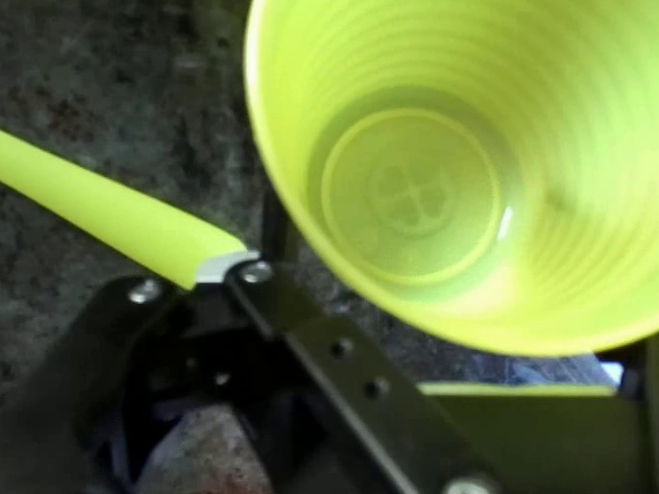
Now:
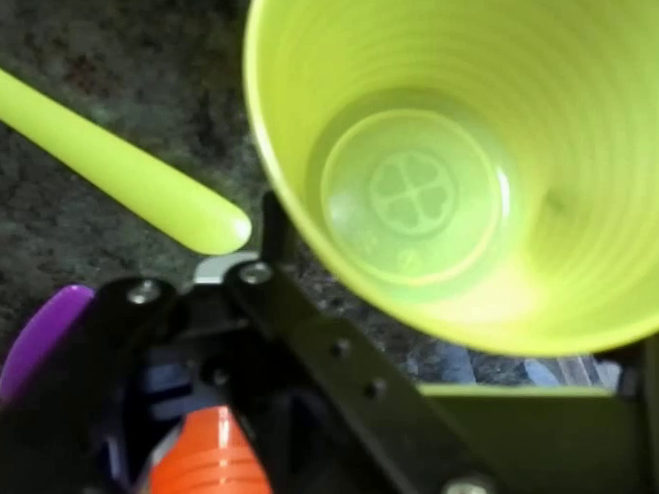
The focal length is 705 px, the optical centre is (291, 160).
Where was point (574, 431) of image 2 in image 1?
on the gripper
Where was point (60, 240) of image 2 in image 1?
[64, 314]
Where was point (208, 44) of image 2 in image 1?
[177, 70]
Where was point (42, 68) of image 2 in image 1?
[28, 121]
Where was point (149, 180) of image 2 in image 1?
[142, 219]
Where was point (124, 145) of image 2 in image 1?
[114, 186]
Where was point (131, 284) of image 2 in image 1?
on the gripper
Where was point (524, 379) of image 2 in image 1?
hidden
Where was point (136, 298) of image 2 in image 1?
on the gripper
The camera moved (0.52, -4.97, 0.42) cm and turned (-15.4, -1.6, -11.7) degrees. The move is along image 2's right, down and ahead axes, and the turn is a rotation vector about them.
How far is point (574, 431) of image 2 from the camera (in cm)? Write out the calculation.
Same point in image 1: it moves with the camera, so can't triangulate
Depth ≈ 8.9 cm
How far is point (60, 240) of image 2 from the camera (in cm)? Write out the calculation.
Same point in image 1: (64, 314)
Lens distortion: small
Corrected for the turn = (64, 314) rotated by (15.4, 1.6, 11.7) degrees = (82, 77)
Shift in y = 77 − 240 = -163 px
Pixels from centre = 77 − 160 = -83 px
Depth = (focal length × move down − pixels from centre × move ahead) ÷ shift = (705 × (-4.97) − (-83) × 0.42) ÷ (-163) = (-3503.85 − (-34.86)) ÷ (-163) = -3468.99 ÷ (-163) = 21.3 cm
